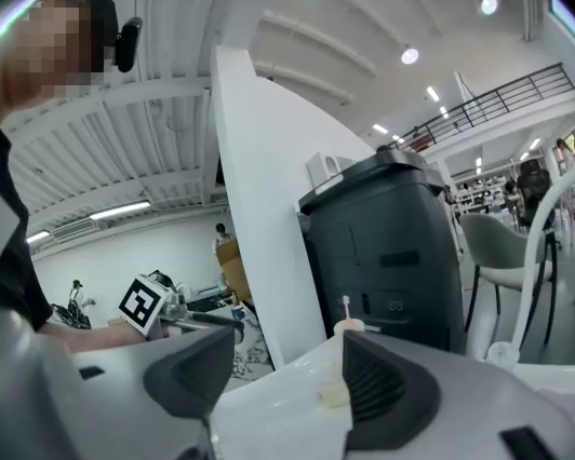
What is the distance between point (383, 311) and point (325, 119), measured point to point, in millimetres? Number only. 3056
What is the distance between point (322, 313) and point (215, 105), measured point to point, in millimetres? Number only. 1283
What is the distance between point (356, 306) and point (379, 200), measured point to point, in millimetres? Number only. 401
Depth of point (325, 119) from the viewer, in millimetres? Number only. 2559
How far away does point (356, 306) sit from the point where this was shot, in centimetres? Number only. 56.3
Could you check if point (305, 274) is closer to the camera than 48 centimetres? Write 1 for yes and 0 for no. 0
